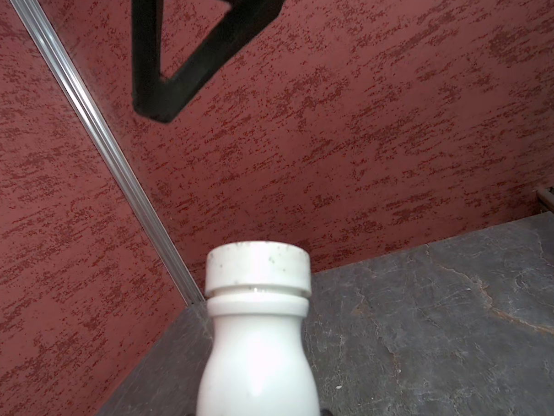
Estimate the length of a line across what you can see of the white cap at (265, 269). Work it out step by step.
True size ≈ 2.9 cm
Edges: (206, 269), (310, 269)
Size in pixels = 310 − 206 = 104 px
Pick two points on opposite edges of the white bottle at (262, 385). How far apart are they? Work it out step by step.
True size ≈ 3.0 cm
Edges: (200, 385), (315, 385)
Size in pixels = 315 − 200 = 115 px
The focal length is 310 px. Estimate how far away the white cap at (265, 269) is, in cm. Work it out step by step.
Depth = focal length × true size / size in pixels = 310 × 2.9 / 104 = 8.6 cm
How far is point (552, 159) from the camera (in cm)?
46.0
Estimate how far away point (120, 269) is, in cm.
67.8
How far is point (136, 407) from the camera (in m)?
0.491
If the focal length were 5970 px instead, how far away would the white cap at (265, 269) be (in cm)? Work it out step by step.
Depth = focal length × true size / size in pixels = 5970 × 2.9 / 104 = 166.5 cm
